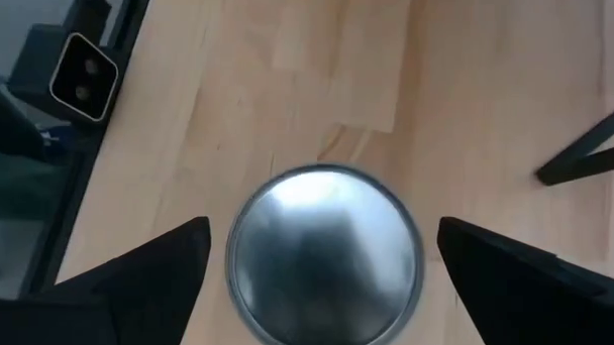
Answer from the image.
**Is the spot at pixel <407, 205> out past 50 cm from the camera? Answer in JSON.**
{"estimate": false}

**Say the depth of the spot at pixel <380, 20>. [cm] Answer in JSON.**
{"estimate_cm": 24.2}

**Seen from the camera, which is farther off, the spot at pixel <81, 42> or the spot at pixel <526, 162>? Answer in JSON.**
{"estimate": "spot at pixel <526, 162>"}

**Which is nearer in depth, the spot at pixel <595, 88> or the spot at pixel <114, 267>? Answer in JSON.**
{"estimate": "spot at pixel <114, 267>"}

**Distance between the spot at pixel <114, 267> and the spot at pixel <461, 106> please
[cm] Answer in JSON.**
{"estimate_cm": 22.7}

**How far does the camera sit from the spot at pixel <461, 106> (cm)? Answer in JSON.**
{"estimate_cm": 22.8}

